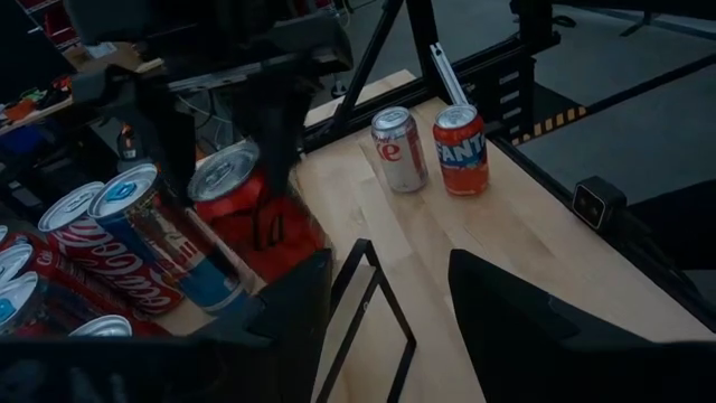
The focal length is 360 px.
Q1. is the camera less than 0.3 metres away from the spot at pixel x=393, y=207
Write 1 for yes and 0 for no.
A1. 0

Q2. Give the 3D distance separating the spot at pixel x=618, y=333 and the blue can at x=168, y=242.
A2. 0.265 metres

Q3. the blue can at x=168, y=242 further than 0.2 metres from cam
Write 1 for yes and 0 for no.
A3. 1

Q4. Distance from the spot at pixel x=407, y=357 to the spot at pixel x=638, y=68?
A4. 2.343 metres

